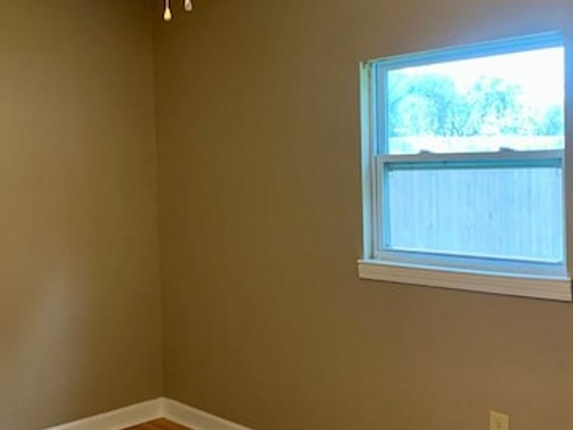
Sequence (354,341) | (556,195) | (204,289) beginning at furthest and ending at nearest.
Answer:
(204,289), (354,341), (556,195)

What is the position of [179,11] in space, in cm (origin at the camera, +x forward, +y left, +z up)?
(405, 59, 112)

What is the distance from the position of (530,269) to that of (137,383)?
2340mm

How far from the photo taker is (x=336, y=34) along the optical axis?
3279mm

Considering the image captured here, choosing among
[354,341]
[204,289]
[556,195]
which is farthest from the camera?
[204,289]

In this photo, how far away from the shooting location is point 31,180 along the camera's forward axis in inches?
145

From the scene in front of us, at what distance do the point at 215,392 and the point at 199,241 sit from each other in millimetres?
815

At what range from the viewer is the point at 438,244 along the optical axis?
310 centimetres

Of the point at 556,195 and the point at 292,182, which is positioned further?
the point at 292,182

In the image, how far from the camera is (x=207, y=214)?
13.0 ft

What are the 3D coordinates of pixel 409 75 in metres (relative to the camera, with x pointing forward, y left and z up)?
(3.16, -0.51, 0.58)

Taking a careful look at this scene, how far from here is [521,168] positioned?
2.82 m

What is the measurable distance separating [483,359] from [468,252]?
0.41m

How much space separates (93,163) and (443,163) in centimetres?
189

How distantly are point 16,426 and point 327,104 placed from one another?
2.22m

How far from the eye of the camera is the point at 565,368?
2690 mm

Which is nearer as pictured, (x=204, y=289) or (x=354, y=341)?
(x=354, y=341)

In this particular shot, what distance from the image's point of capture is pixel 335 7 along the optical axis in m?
3.28

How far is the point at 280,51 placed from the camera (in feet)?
11.5

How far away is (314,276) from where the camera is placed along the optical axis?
3.45 meters

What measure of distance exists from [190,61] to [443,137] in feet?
5.07

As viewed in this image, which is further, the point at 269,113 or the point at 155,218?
the point at 155,218

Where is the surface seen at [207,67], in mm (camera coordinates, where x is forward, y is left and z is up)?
(3875, 414, 773)
